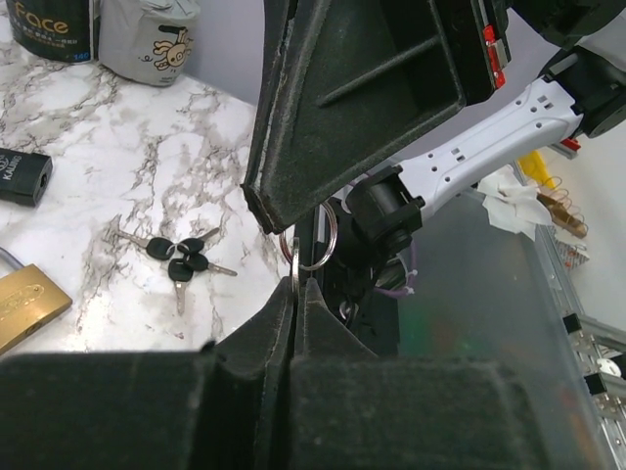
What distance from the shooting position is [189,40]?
0.540m

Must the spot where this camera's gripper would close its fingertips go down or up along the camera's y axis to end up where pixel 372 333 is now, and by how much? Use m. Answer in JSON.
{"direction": "down", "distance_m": 0.101}

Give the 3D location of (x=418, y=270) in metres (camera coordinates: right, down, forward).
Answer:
(0.160, 0.048, 0.598)

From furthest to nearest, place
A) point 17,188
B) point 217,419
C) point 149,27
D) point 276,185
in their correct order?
point 149,27 > point 17,188 > point 276,185 > point 217,419

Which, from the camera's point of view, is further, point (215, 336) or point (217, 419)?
point (215, 336)

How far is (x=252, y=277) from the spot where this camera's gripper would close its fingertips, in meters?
0.317

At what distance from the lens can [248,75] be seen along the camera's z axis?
2.144 feet

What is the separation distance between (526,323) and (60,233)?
0.692 metres

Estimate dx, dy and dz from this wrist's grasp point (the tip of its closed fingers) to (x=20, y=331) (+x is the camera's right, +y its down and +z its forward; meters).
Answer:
(-0.234, 0.056, 0.158)

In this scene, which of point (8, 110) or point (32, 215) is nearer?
point (32, 215)

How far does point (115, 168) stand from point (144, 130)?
0.265 feet

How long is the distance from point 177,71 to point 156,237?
281 mm

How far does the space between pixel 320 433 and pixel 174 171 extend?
50.6 centimetres

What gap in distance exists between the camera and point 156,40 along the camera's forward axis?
0.502 m

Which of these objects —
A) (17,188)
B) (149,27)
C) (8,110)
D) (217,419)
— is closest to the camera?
(217,419)

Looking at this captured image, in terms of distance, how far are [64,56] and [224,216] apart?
0.302 metres

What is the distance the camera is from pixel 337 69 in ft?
0.366

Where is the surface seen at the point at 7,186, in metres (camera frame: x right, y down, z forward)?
(-0.293, -0.050, 0.360)

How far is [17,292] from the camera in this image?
32.1 cm

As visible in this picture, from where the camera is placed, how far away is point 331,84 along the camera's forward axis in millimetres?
110

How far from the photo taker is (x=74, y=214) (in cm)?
40.0

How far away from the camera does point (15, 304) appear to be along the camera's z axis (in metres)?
0.316

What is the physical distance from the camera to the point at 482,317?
0.609m

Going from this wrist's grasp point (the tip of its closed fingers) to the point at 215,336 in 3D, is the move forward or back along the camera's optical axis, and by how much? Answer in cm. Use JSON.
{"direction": "forward", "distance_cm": 24.9}

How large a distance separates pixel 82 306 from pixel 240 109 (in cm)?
39.5

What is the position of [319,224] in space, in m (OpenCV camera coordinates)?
(0.005, -0.022, 0.557)
